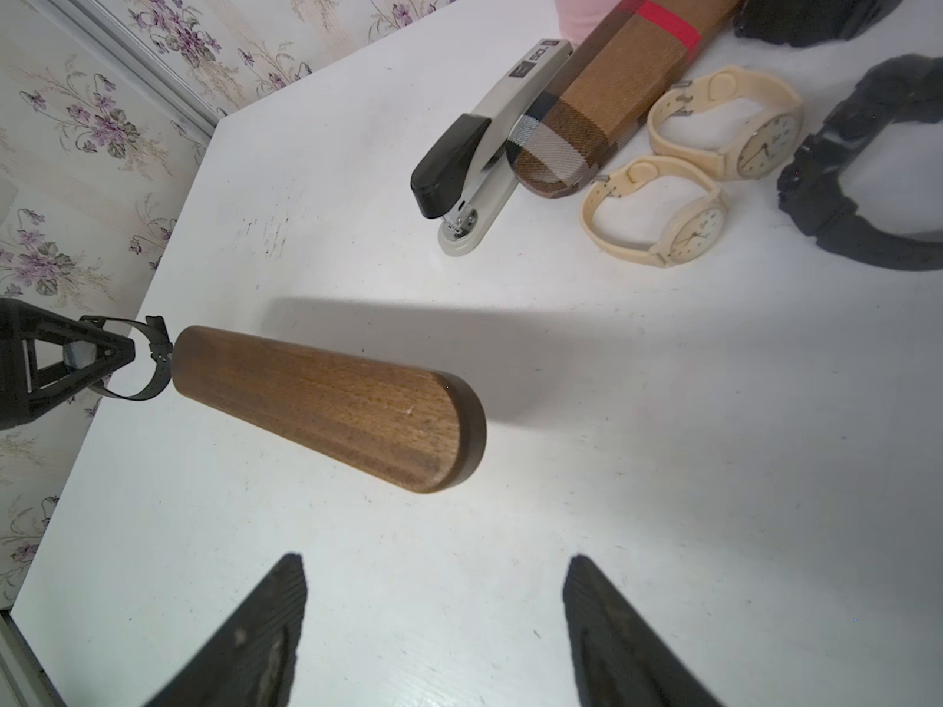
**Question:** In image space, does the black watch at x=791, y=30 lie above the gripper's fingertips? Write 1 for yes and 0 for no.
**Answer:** 1

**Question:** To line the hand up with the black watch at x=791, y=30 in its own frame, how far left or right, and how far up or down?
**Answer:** right by 190 millimetres and up by 136 millimetres

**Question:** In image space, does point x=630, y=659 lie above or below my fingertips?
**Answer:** below

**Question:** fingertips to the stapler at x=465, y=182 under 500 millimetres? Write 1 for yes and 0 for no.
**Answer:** 1

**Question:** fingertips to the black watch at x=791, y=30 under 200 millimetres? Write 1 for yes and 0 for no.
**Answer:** 0

